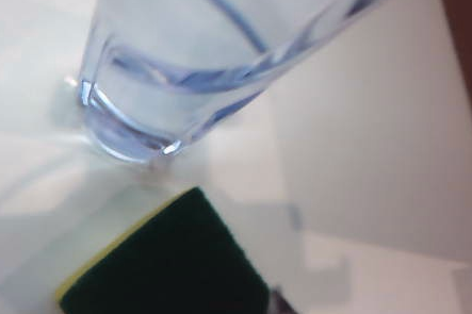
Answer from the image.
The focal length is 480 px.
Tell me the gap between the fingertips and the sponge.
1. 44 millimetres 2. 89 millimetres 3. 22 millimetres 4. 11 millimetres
2.
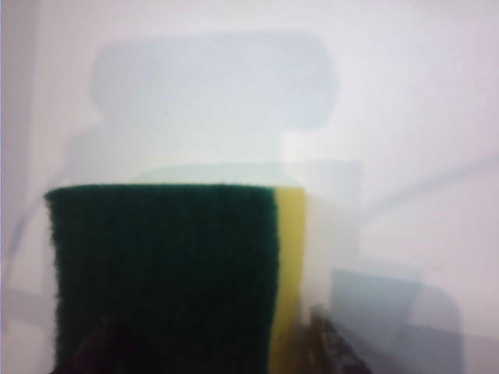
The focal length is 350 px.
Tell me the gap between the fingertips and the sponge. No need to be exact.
20 millimetres
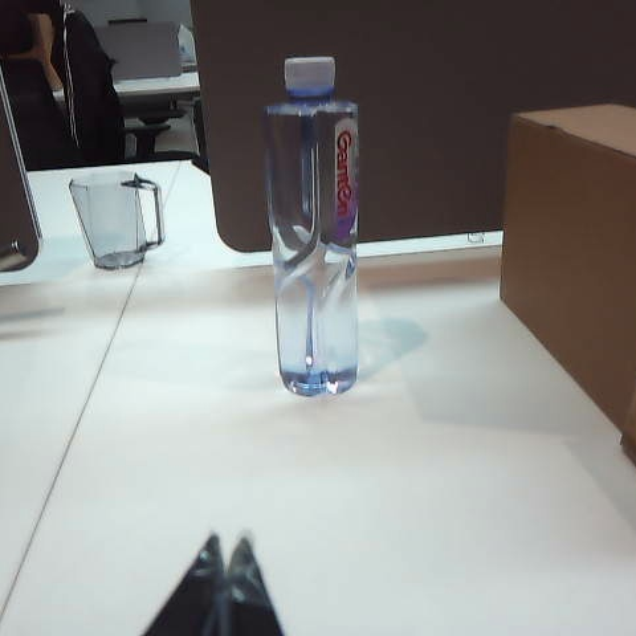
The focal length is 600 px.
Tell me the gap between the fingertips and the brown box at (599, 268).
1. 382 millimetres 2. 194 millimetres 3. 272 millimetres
1.
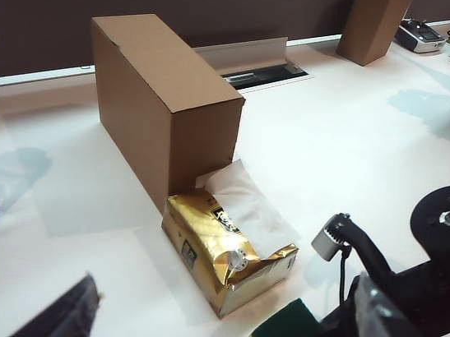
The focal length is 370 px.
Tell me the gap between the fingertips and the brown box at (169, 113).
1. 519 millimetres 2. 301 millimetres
2.
